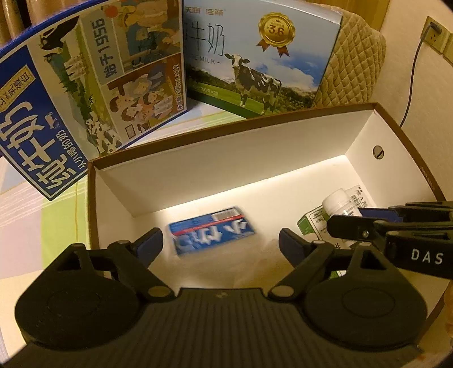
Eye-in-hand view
**Question:** From the camera's view, compared with the bottle, is the white storage box near column 215, row 167 right or left?
**Answer:** left

**Question:** Which way across the photo must the bottle be dragged so that it reaches the blue floss-pick box near column 211, row 230? Answer right or left.
**Answer:** left

**Question:** Is the blue floss-pick box near column 211, row 230 wider than 0.02 m in width? (yes/no)
**Answer:** Yes.

**Question:** Is the blue floss-pick box near column 211, row 230 located up or down from the white storage box near column 215, row 167, as seen in the picture?
**Answer:** down

